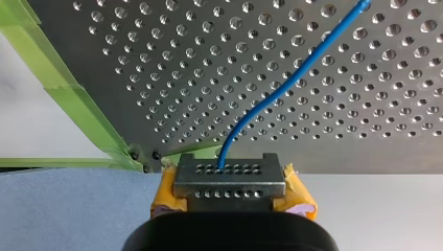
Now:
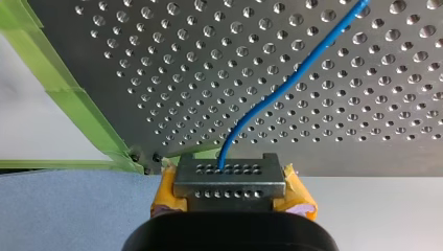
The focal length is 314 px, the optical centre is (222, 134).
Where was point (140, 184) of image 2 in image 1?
[140, 182]
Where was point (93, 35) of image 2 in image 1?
[91, 31]
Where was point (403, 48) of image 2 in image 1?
[404, 43]
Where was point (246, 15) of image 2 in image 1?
[245, 10]
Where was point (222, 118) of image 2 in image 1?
[221, 115]
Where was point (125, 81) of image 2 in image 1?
[124, 77]
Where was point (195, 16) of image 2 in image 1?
[194, 11]
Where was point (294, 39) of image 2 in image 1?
[293, 34]
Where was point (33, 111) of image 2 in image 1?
[32, 109]
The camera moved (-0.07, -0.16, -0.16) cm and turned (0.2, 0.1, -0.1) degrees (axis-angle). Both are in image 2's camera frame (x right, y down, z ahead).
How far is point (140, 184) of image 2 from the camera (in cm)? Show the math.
In image 1: (140, 182)
Lens distortion: small
Without the rotation = (140, 182) rotated by (-0.2, -0.1, 0.1) degrees = (139, 183)
Shift in x = 139 - 140 = -1 px, too small to triangulate
Depth ~ 46.8 cm
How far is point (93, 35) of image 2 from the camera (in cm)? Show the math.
In image 1: (91, 31)
Lens distortion: small
Without the rotation = (91, 31) rotated by (-0.2, -0.1, 0.1) degrees = (91, 32)
Shift in y = 32 - 35 = -3 px, too small to triangulate
Depth ~ 24.7 cm
